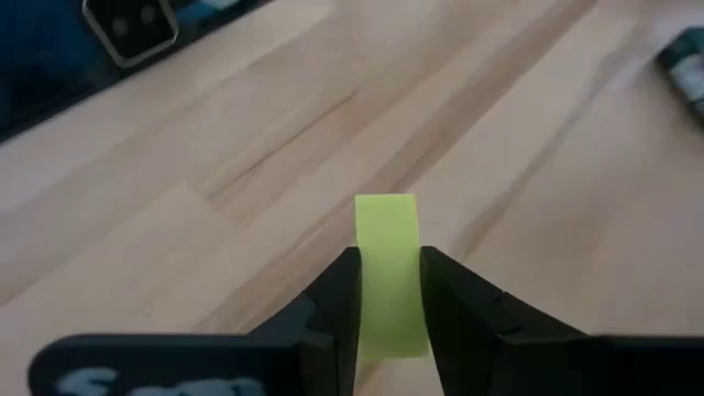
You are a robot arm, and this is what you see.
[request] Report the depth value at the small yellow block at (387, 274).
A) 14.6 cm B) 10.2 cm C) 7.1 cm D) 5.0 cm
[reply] B
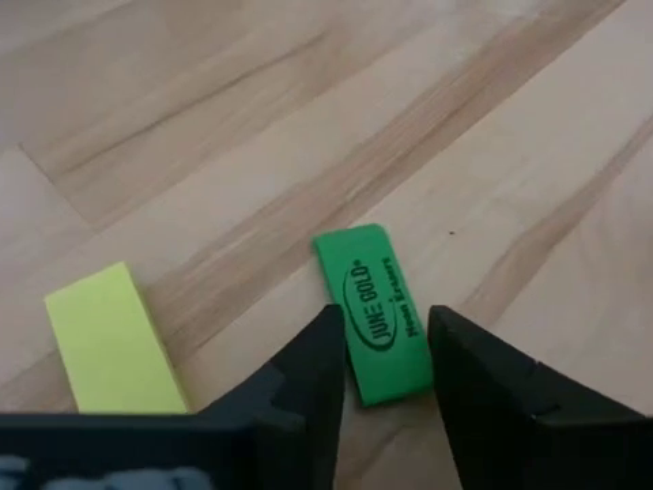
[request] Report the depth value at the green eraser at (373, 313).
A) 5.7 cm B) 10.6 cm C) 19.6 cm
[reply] B
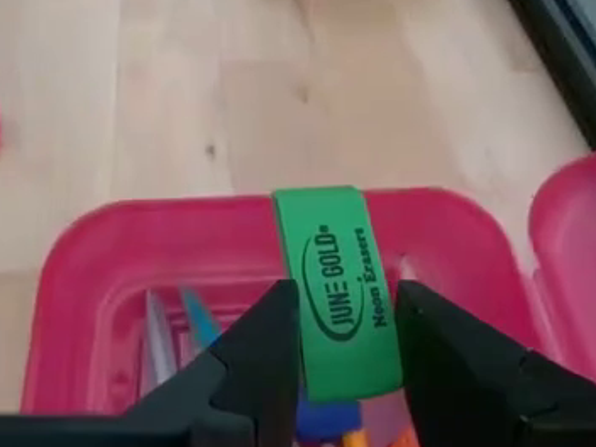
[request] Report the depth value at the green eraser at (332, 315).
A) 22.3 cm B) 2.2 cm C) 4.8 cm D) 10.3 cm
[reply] D
